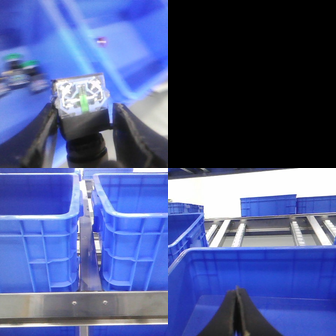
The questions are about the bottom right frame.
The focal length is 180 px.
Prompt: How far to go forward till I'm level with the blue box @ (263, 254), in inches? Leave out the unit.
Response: 13.0

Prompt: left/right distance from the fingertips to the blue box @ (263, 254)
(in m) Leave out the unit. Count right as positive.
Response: 0.072

